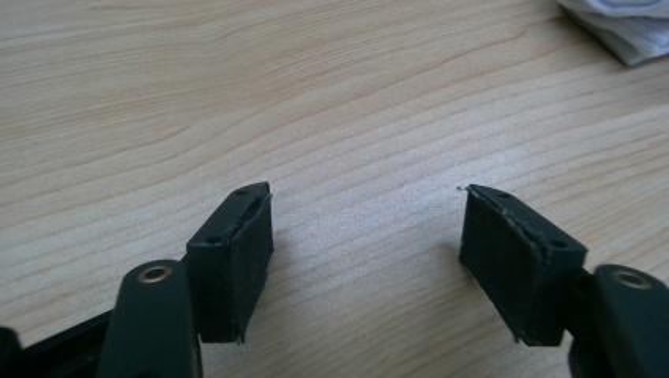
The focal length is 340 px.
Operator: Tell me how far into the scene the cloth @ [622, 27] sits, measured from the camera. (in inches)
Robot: Maybe 5.5 inches.
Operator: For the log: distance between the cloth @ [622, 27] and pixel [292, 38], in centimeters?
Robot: Estimated: 13.9 centimeters.
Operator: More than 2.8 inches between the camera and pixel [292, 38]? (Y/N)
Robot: Y.
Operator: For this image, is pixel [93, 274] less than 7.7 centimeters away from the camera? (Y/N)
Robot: N.
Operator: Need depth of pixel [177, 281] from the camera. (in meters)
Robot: The camera is 0.060 meters from pixel [177, 281].
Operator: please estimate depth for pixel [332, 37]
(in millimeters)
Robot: 160 millimeters.
